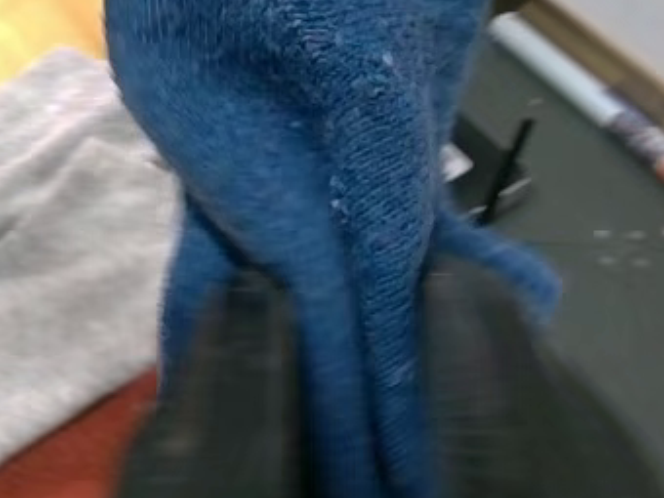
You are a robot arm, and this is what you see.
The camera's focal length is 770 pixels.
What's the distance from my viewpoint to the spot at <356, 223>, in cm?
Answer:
9.2 centimetres
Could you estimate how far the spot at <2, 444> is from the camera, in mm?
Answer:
234 millimetres
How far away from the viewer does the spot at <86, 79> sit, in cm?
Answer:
31.9 centimetres
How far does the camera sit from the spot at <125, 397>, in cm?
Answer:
24.7 centimetres
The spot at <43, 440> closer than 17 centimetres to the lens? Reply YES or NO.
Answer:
NO
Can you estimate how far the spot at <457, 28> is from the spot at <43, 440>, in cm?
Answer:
19.4 centimetres
